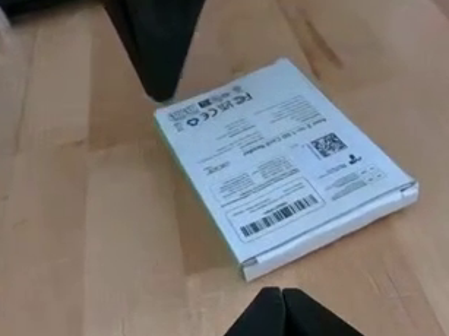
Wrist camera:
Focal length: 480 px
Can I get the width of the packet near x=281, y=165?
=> It measures about 0.083 meters.
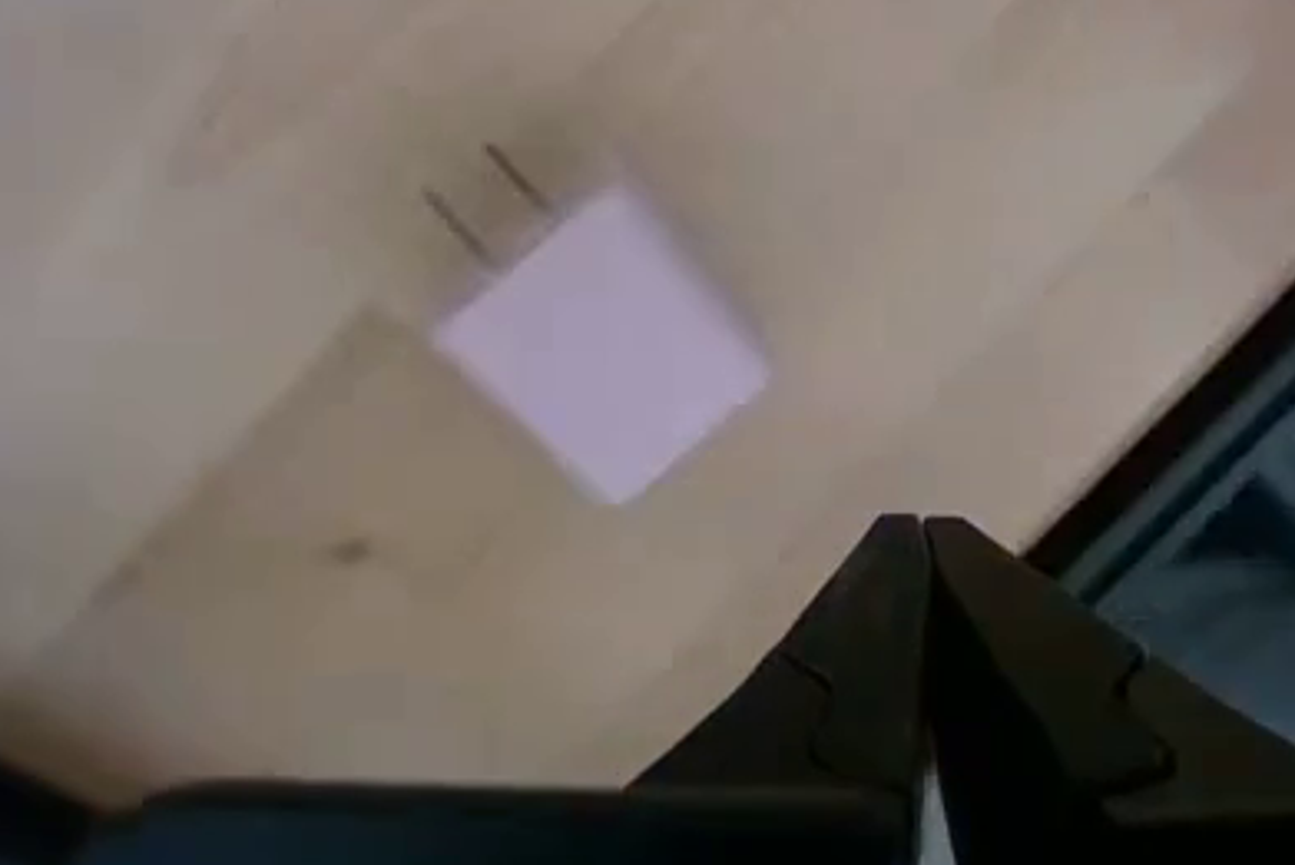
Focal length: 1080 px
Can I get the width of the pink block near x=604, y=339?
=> It measures about 0.037 meters.
